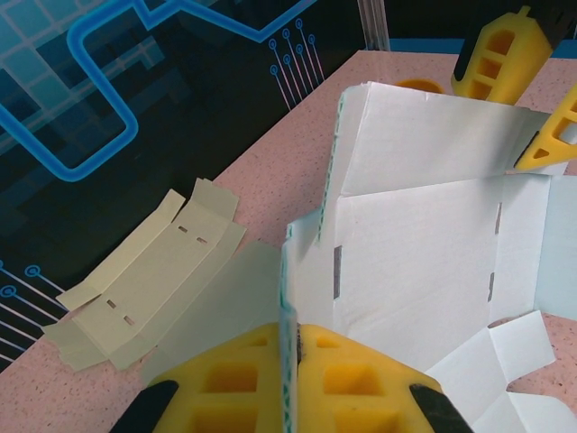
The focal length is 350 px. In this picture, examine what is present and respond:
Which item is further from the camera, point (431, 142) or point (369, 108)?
point (431, 142)

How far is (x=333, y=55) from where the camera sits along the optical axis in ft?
2.404

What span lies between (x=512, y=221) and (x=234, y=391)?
8.23 inches

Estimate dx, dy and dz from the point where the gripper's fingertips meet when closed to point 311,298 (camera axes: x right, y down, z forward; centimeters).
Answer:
(0.6, -0.8, 1.9)

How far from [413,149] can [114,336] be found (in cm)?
45.5

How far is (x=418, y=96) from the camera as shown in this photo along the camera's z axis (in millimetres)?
120

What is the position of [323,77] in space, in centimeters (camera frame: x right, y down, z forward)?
(7.3, -29.0, 73.2)

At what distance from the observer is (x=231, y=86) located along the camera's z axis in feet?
1.947

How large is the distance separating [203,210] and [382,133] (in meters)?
0.463

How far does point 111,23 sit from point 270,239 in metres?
0.349

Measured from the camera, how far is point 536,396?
220 millimetres

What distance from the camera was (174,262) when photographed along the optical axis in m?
0.508

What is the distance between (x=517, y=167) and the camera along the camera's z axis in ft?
0.567

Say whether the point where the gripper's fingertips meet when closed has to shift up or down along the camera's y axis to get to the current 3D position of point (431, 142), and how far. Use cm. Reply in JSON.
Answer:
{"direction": "up", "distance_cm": 6.3}

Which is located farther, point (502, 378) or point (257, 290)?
point (257, 290)

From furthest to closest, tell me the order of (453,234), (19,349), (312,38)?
1. (312,38)
2. (19,349)
3. (453,234)

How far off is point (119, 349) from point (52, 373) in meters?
0.108

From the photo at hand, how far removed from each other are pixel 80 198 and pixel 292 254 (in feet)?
1.606

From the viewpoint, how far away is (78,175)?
478 millimetres

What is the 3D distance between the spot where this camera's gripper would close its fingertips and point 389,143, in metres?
0.074

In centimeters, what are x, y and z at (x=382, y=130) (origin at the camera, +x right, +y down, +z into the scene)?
(3.1, -2.8, 11.7)

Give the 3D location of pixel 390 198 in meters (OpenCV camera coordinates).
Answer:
(0.040, -0.007, 0.137)

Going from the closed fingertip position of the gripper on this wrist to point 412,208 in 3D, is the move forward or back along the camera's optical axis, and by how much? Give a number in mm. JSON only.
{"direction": "forward", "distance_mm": 55}

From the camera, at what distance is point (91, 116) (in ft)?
1.532

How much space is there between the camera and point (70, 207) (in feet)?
1.590

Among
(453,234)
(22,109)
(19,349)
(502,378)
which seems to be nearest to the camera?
(453,234)

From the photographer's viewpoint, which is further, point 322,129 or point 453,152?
point 322,129
